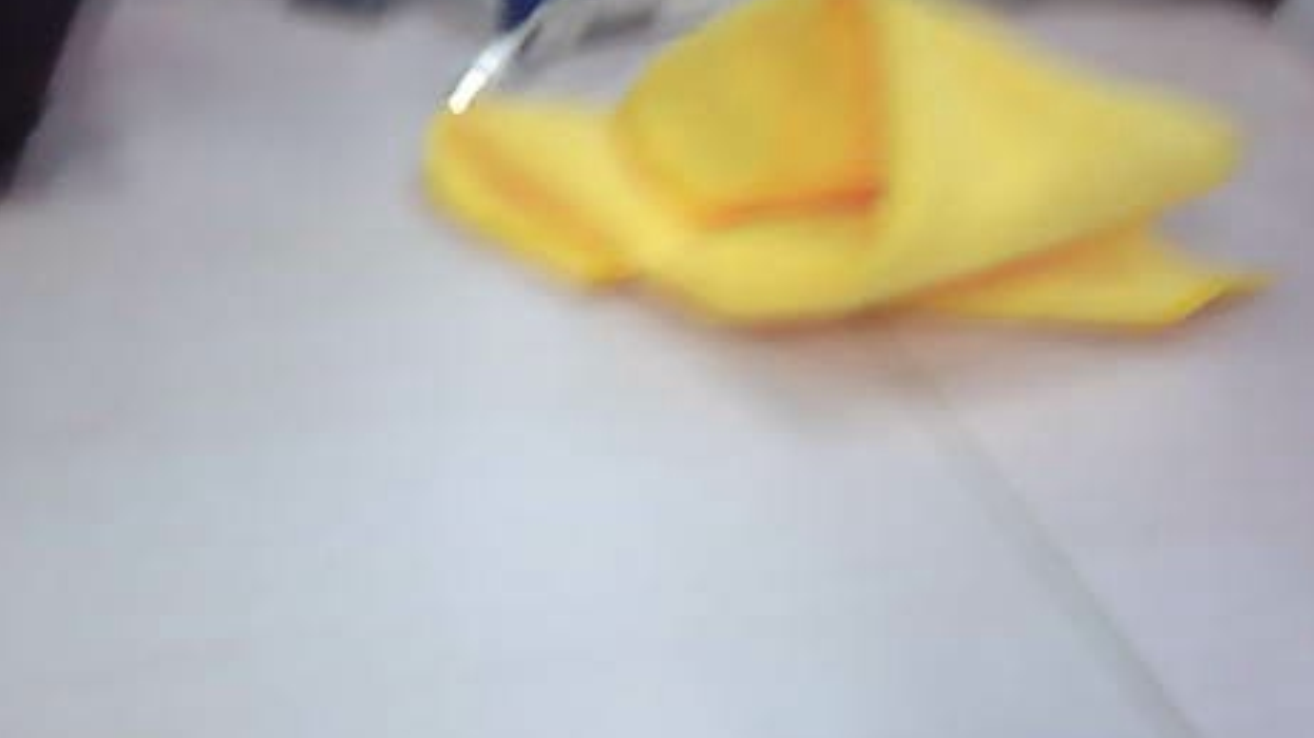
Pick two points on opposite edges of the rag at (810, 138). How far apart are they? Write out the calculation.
Actual span ≈ 23.2 cm
Edges: (428, 138), (1235, 138)
Apparent span = 1235 − 428 = 807 px
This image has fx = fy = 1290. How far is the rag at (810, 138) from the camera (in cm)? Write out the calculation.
Depth = focal length × actual span / apparent span = 1290 × 23.2 / 807 = 37.1 cm
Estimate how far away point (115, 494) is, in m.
0.283
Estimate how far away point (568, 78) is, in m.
0.476
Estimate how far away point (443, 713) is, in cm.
24.7
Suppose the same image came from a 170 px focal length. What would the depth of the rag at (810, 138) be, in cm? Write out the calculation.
Depth = focal length × actual span / apparent span = 170 × 23.2 / 807 = 4.9 cm
